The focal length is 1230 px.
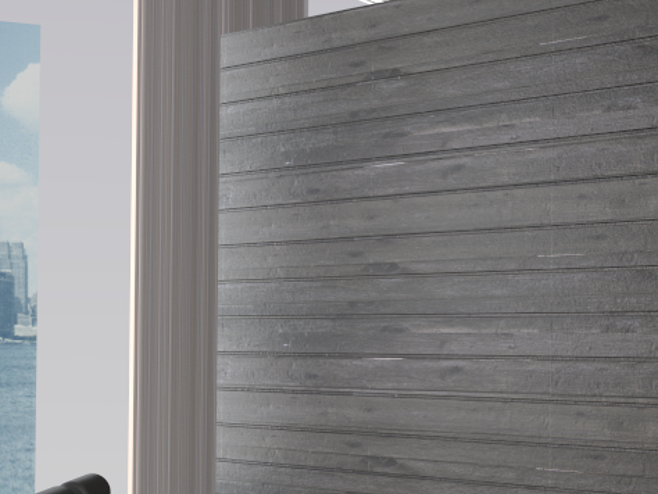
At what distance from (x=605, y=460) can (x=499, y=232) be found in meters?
0.74

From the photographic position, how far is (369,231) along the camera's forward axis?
13.2ft

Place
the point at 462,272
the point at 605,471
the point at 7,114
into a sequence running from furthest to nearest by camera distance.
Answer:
the point at 7,114, the point at 462,272, the point at 605,471

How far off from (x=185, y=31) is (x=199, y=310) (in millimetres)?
1121

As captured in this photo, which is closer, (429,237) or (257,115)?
(429,237)

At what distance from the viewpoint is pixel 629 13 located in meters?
3.57

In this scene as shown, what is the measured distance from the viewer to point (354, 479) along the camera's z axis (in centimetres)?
397

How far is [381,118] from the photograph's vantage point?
4.02 m

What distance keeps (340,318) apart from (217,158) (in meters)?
1.33

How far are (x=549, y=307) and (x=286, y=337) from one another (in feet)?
3.12

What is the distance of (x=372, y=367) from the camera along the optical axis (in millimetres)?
3963

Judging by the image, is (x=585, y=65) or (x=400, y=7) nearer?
(x=585, y=65)

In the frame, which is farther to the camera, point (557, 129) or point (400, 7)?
point (400, 7)

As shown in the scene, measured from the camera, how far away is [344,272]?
4.05 metres

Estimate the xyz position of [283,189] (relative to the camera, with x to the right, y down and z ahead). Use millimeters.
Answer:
(-156, -195, 4220)

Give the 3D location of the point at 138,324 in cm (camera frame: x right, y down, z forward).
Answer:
(-73, 29, 466)

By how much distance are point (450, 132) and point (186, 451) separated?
1798 millimetres

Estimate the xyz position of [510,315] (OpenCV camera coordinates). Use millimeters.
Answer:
(533, 206, 3710)

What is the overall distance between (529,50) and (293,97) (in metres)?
0.86

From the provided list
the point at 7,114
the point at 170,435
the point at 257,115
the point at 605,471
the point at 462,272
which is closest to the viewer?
the point at 605,471

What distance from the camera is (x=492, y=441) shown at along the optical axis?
3.71 metres

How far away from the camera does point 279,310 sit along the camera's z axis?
165 inches

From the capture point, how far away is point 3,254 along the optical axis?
3274 centimetres
